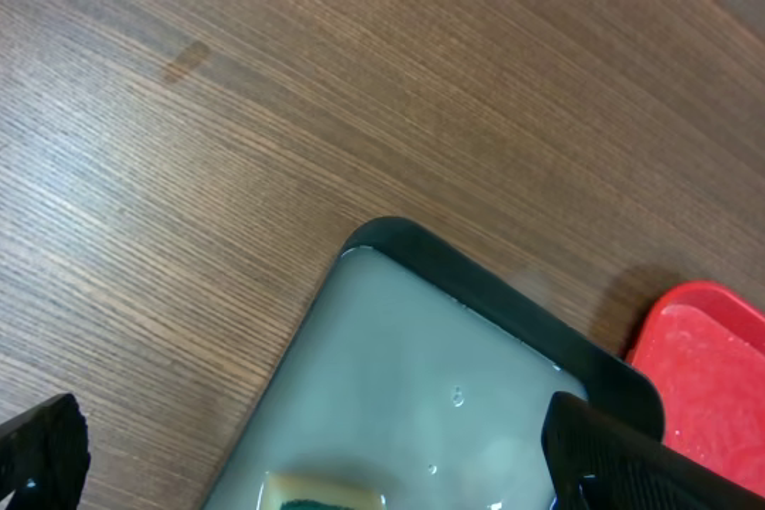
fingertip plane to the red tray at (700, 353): 6 inches
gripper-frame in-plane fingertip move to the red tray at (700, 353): right 10 inches; down 4 inches
